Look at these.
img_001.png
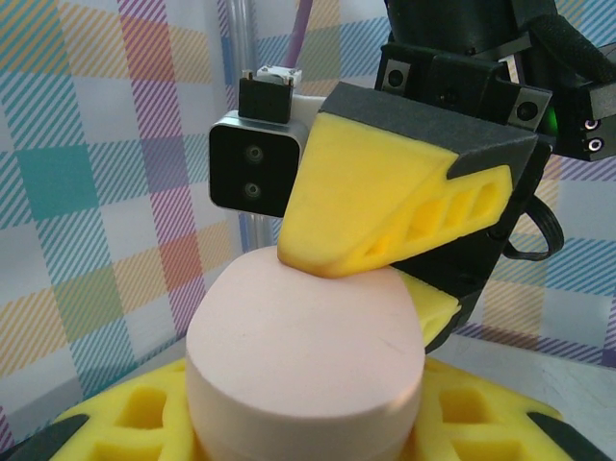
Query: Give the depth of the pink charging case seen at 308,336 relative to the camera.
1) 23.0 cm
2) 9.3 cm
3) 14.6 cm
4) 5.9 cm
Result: 4
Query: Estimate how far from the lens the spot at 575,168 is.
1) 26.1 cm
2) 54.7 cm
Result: 2
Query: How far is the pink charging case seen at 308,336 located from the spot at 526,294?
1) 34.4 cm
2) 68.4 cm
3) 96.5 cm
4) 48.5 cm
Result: 2
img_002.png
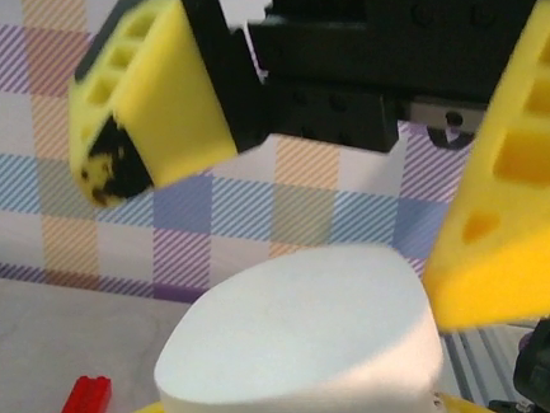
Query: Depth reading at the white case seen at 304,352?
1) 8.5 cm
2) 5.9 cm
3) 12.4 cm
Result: 2
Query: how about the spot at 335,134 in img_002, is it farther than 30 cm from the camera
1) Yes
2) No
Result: 2
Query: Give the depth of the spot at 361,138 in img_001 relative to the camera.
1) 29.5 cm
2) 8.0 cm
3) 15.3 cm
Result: 2
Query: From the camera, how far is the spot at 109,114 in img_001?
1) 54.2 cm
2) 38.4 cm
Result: 1
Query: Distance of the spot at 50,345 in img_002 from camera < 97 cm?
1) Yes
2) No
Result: 1
